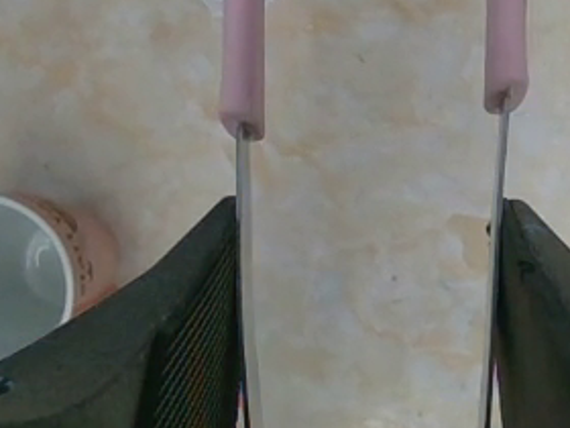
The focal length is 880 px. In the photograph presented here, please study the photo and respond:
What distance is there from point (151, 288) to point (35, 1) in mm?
340

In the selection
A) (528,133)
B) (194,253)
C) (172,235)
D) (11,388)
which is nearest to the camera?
(11,388)

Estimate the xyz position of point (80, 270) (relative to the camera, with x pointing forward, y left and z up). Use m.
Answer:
(0.341, 0.075, -0.020)

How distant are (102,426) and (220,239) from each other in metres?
0.059

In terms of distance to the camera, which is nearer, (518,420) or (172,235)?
(518,420)

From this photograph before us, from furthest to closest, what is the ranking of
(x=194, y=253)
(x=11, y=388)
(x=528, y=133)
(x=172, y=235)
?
(x=172, y=235) → (x=528, y=133) → (x=194, y=253) → (x=11, y=388)

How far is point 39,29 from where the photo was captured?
1.362ft

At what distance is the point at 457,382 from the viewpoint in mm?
396

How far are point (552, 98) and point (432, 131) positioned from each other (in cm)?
5.6

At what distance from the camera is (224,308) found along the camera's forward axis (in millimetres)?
122

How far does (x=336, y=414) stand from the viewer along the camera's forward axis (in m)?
0.405

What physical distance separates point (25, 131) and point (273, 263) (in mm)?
131

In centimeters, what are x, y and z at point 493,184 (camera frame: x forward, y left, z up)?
(37.0, -8.9, 1.3)

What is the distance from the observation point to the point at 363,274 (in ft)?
1.309

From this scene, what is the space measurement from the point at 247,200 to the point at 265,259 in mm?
29

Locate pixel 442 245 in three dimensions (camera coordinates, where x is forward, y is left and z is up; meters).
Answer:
(0.393, -0.071, -0.014)

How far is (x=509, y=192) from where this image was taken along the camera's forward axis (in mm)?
387

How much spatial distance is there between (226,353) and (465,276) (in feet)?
0.932

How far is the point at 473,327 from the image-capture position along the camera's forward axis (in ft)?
1.290

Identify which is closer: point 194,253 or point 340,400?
point 194,253

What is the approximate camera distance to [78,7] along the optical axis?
1.351ft

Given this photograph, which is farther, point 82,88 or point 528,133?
point 82,88

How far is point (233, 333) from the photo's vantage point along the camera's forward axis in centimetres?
12.7
